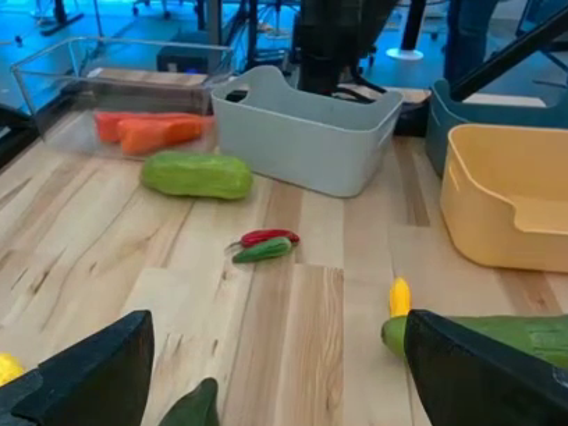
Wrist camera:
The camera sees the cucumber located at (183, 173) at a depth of 47 cm.
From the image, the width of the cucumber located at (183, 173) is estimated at 4 cm.
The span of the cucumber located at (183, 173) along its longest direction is 12 cm.
